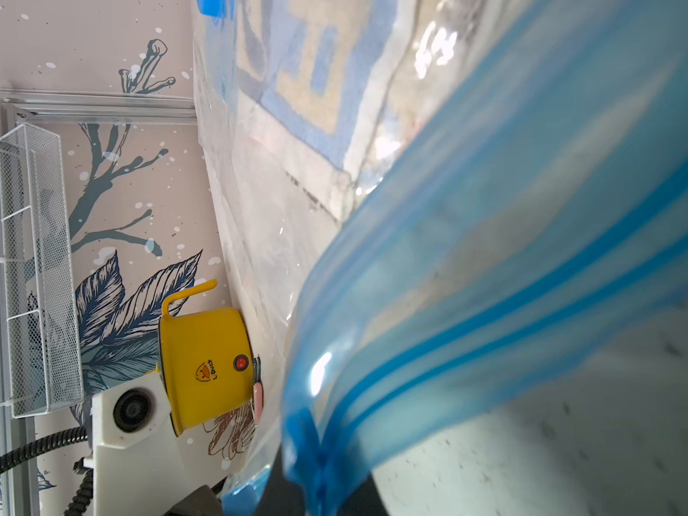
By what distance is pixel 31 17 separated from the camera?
42.2 centimetres

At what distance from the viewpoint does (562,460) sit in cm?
7.8

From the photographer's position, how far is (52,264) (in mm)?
469

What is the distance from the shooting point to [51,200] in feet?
1.552

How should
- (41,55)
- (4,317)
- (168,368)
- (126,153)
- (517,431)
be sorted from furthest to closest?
(126,153)
(41,55)
(4,317)
(168,368)
(517,431)

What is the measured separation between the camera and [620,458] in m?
0.067

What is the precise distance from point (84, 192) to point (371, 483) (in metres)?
0.755

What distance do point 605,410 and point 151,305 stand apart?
688 mm

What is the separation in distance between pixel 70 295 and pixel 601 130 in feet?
2.215

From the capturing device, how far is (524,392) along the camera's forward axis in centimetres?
8.3

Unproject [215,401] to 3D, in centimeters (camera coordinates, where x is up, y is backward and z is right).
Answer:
(-19.8, -42.0, -19.2)

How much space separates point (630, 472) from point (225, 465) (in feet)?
2.300

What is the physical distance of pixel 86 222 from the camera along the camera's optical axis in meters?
0.552

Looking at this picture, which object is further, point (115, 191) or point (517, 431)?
point (115, 191)

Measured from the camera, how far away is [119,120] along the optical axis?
2.004 ft

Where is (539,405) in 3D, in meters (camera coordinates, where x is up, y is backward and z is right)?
(-0.036, -0.080, 0.050)

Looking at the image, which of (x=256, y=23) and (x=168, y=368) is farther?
(x=168, y=368)

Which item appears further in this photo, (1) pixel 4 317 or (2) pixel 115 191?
(2) pixel 115 191

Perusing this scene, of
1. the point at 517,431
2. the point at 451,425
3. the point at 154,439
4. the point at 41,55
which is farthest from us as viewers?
the point at 41,55

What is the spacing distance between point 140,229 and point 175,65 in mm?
327

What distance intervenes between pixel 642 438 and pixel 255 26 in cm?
23.7

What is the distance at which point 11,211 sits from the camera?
0.453m

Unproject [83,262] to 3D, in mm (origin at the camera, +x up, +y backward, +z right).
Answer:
(-9, -538, -520)
